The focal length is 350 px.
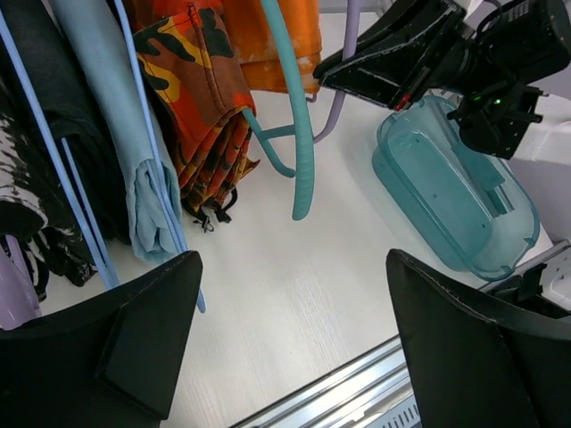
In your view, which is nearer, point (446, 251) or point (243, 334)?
point (243, 334)

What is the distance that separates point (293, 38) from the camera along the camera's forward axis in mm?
340

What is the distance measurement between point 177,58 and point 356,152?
48.5 cm

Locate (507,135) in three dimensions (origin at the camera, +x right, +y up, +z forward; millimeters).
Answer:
(241, 88, 383)

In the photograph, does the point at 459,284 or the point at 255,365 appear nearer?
the point at 459,284

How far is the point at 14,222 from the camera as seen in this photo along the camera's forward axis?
0.193m

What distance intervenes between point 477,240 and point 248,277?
0.507m

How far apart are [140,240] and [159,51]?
21.0 centimetres

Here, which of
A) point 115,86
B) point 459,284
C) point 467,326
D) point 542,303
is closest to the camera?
point 467,326

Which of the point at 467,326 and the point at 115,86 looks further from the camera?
the point at 115,86

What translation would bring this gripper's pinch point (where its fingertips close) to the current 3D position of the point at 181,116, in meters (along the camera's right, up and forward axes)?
(-0.096, 0.105, 0.156)

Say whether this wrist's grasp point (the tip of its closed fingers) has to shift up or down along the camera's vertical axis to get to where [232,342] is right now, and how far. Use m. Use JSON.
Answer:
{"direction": "down", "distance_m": 0.171}

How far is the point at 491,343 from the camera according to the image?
6.9cm

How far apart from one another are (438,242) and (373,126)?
28.1 cm

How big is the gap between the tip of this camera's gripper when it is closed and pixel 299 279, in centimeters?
44.2

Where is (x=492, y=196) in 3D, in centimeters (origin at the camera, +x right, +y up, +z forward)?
(44.4, 3.9, 75.8)

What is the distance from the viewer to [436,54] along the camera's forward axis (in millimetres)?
313

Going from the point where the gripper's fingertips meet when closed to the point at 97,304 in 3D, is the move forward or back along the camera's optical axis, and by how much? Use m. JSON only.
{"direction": "back", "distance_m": 0.060}

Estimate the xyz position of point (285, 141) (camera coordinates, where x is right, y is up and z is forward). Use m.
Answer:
(-0.010, 0.139, 0.664)

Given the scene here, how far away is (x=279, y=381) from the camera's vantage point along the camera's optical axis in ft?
1.703

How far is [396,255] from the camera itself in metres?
0.135

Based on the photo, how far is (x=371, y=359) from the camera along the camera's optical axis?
575mm

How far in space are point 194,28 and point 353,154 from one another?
0.475 meters

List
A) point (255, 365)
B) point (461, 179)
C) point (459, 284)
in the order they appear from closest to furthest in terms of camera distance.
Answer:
1. point (459, 284)
2. point (255, 365)
3. point (461, 179)

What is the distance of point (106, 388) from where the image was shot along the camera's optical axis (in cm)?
7.6

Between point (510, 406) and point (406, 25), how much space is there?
0.315 meters

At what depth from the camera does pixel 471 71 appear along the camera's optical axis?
1.157ft
